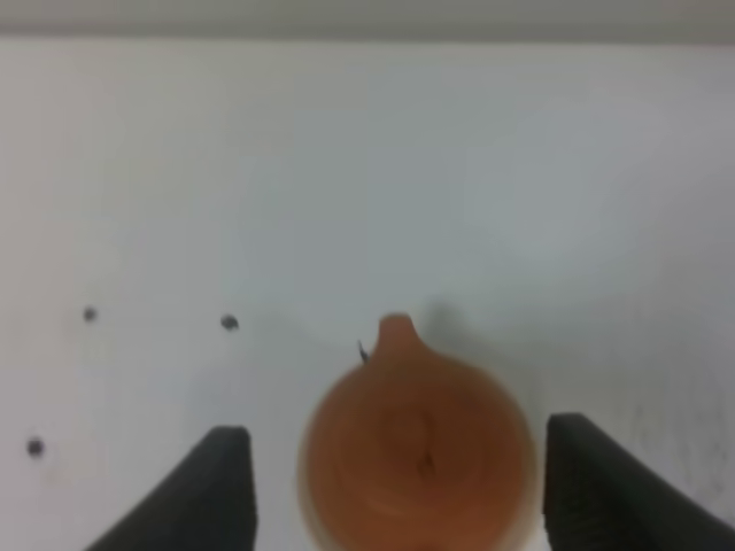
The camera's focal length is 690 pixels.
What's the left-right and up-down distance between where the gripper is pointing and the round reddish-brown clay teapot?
right: 1.5 centimeters, down: 8.5 centimeters
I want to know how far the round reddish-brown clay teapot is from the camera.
25.5 centimeters
